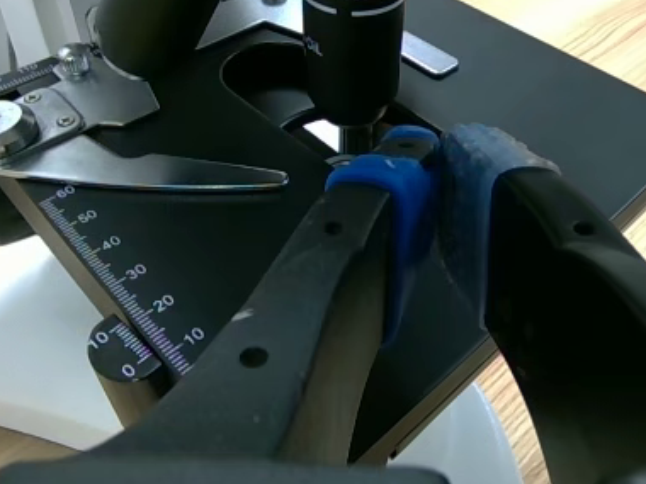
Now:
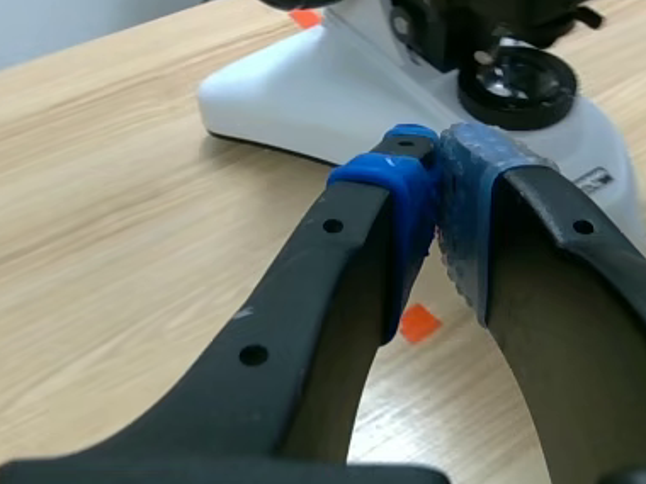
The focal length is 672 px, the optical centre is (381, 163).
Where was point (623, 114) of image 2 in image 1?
hidden
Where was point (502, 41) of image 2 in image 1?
hidden
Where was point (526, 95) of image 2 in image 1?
hidden
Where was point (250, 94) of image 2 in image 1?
out of view
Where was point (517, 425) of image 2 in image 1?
out of view
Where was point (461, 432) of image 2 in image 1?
out of view
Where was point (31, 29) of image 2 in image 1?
out of view
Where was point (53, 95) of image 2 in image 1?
out of view
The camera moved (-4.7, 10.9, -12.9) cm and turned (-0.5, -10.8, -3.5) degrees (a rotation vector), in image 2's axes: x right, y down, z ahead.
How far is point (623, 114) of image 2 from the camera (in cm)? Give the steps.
Same point in image 1: hidden, so can't triangulate
Depth ~ 46.8 cm
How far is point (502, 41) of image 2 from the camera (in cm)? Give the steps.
Same point in image 1: hidden, so can't triangulate
Depth ~ 35.8 cm
